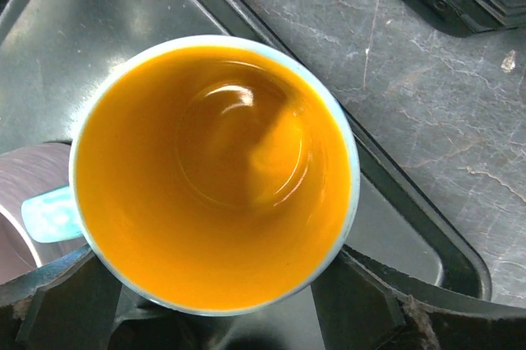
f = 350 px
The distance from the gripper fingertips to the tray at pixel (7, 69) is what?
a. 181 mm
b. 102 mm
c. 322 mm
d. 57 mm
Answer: a
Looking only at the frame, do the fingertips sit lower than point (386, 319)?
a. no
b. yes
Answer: a
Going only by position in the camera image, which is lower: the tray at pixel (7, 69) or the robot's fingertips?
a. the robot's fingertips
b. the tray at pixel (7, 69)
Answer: a
